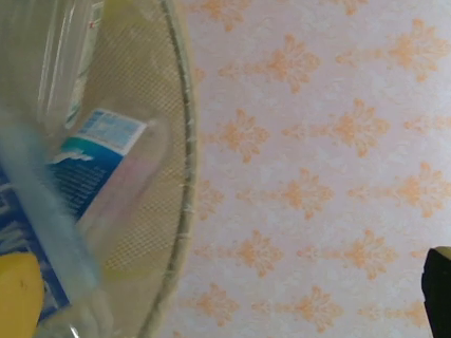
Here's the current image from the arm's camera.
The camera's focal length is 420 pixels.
**Question:** gripper close to the bin at (173,85): should it move right or left to line up?
**Answer:** Left.

**Question:** Does 0.1 m of forward motion overshoot the bin at (173,85), in terms of where the gripper's fingertips end up? Answer yes or no.
**Answer:** No.

